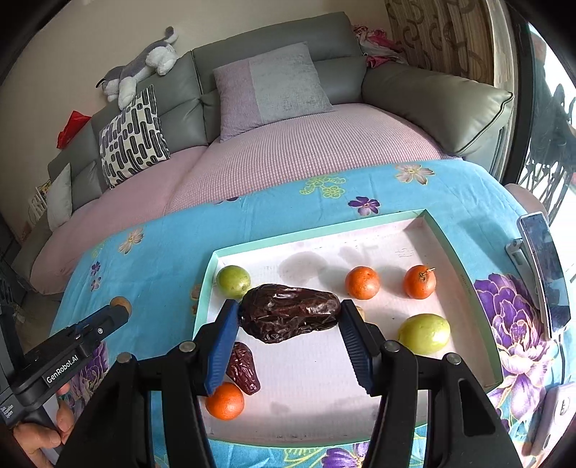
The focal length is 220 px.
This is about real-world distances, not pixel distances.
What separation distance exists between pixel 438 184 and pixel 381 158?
146mm

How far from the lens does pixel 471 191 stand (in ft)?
0.90

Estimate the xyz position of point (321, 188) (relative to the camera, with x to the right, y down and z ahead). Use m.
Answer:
(0.059, -0.100, 0.363)

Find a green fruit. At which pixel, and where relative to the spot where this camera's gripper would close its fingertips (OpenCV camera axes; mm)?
(233, 281), offset (-60, 1, 109)

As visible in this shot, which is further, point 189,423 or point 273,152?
point 273,152

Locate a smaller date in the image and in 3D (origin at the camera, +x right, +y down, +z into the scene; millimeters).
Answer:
(244, 367), at (-39, 110, 179)

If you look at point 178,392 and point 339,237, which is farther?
point 339,237

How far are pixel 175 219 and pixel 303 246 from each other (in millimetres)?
297

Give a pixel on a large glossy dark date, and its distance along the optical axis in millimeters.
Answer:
(289, 317), 101 millimeters

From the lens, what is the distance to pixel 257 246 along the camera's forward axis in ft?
0.92

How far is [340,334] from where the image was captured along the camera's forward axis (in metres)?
0.20

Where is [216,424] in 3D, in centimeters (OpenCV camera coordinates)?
(-7.1, 17.9, 16.2)

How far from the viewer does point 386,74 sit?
0.58m

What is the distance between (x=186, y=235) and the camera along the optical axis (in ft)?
1.23

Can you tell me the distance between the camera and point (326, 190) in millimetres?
358

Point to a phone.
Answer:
[543,273]

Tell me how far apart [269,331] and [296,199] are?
28.6 centimetres

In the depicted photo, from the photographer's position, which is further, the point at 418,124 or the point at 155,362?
the point at 418,124

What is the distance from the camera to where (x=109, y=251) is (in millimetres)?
421

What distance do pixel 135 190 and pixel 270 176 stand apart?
21.86 inches

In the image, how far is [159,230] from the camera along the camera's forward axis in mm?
409
